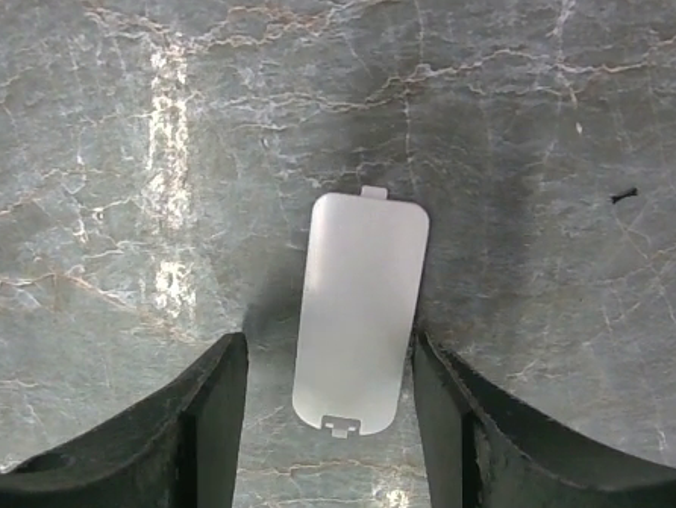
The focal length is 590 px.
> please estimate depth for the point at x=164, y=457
Somewhere near 3.0 in.
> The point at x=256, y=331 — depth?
Depth: 6.1 in.
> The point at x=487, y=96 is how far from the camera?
Roughly 5.1 in from the viewpoint.
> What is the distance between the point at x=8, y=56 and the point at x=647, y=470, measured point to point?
Approximately 5.8 in.
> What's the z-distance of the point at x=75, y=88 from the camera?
Somewhere near 5.4 in.
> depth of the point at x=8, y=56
Its depth is about 5.3 in.
